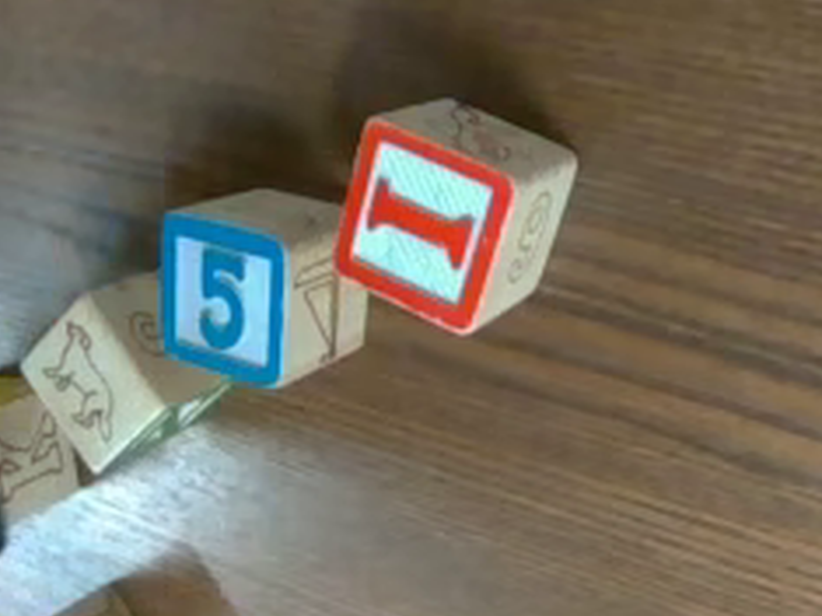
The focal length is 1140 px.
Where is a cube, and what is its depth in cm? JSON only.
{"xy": [456, 194], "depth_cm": 19.1}
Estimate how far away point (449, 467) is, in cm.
24.3
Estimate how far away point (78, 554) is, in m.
0.304
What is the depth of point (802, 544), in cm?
21.2
